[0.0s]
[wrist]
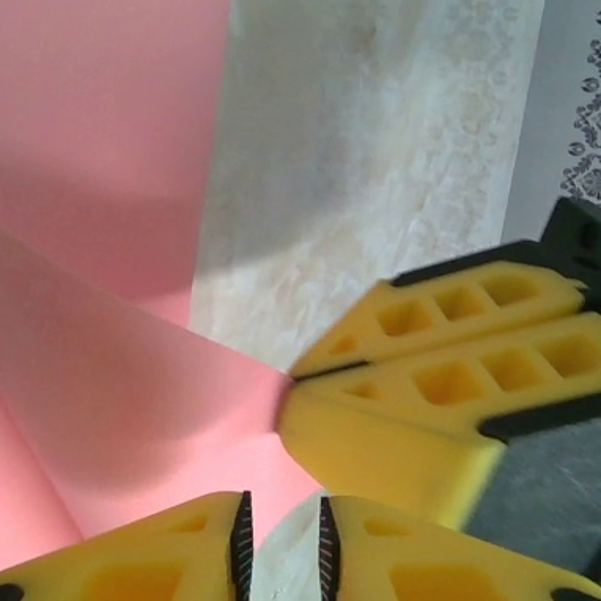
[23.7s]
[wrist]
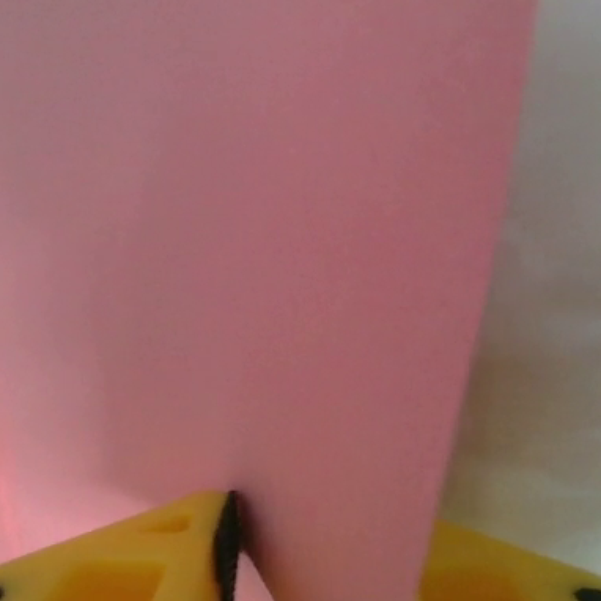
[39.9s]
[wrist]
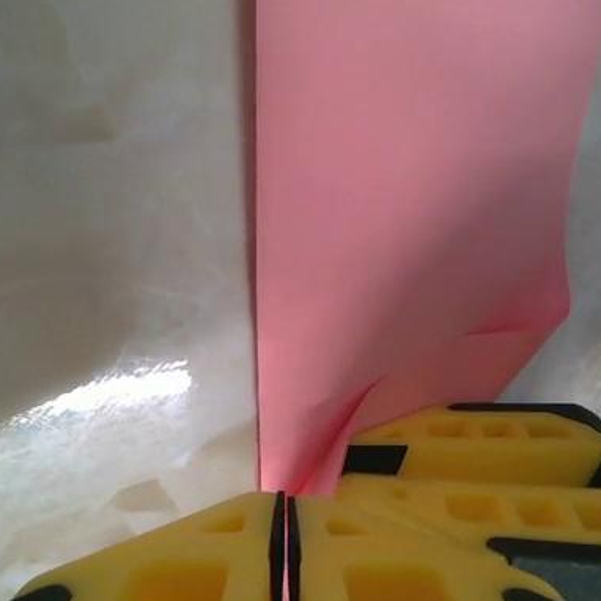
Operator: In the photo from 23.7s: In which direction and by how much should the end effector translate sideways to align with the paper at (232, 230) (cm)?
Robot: 0.8 centimetres left
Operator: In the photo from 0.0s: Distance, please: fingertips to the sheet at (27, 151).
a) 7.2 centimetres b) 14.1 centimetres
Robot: a
